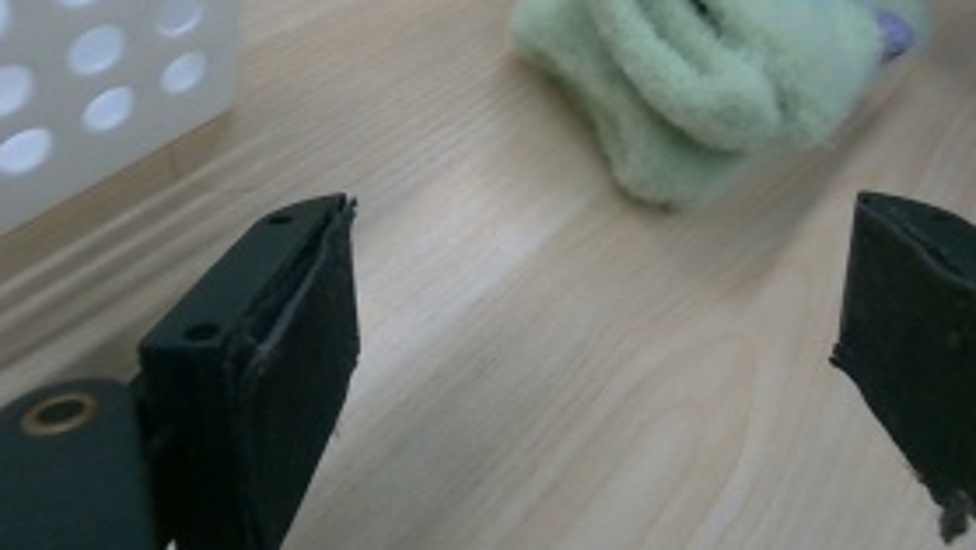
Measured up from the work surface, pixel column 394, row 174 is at 0.0 centimetres.
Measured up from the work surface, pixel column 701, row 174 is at 1.7 centimetres.
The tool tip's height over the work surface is 4.9 centimetres.
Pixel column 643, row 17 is 4.0 centimetres above the work surface.
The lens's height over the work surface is 13.8 centimetres.
